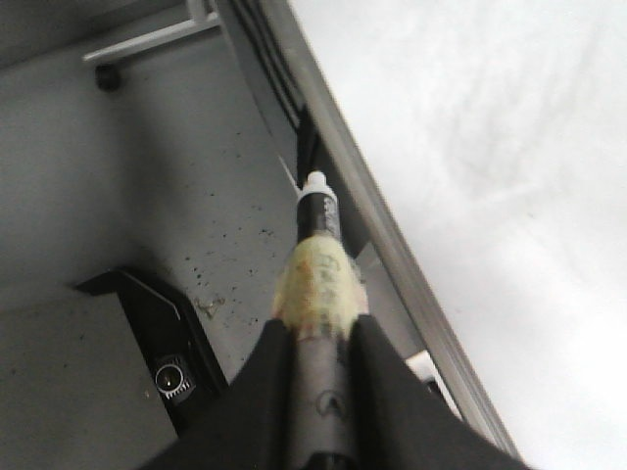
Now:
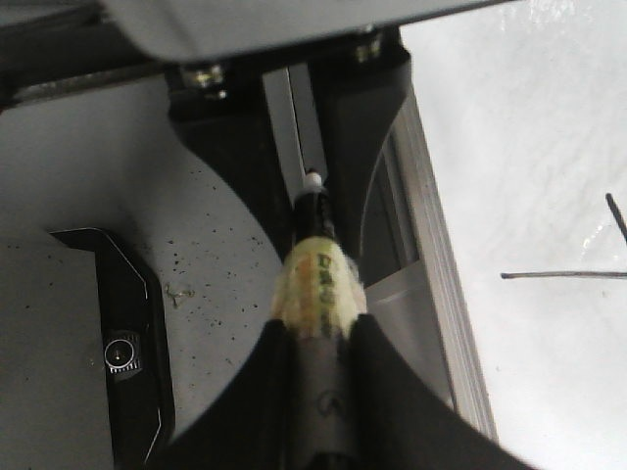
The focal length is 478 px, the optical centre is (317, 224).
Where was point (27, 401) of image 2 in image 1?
[93, 449]
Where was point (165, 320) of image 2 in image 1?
[205, 333]
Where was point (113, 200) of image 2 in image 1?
[121, 237]
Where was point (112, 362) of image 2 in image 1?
[165, 389]
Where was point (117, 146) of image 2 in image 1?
[108, 185]
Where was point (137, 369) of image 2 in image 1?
[191, 387]
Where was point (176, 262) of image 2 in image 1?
[198, 276]
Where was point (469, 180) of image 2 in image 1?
[386, 139]
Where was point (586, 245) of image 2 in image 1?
[504, 172]
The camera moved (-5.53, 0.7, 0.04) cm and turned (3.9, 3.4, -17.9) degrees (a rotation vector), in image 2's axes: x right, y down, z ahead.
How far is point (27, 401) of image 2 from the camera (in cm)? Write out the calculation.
Same point in image 1: (93, 449)
Lens distortion: small
Without the rotation = (93, 449) rotated by (-3.9, -3.4, 17.9) degrees = (-18, 407)
Disparity in x = -18 - 27 = -45 px
Pixels from centre = -18 - 317 = -335 px
Depth = (focal length × move right - pixels from centre × move ahead) / disparity = (478 × (-5.53) - (-335) × 0.04) / (-45) = (-2643.34 - (-13.4)) / (-45) = -2629.94 / (-45) = 58.4 cm
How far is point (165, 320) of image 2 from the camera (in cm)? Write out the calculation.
Same point in image 1: (205, 333)
Lens distortion: small
Without the rotation = (205, 333) rotated by (-3.9, -3.4, 17.9) degrees = (139, 324)
Disparity in x = 139 - 165 = -26 px
Pixels from centre = 139 - 317 = -178 px
Depth = (focal length × move right - pixels from centre × move ahead) / disparity = (478 × (-5.53) - (-178) × 0.04) / (-26) = (-2643.34 - (-7.12)) / (-26) = -2636.22 / (-26) = 101.4 cm
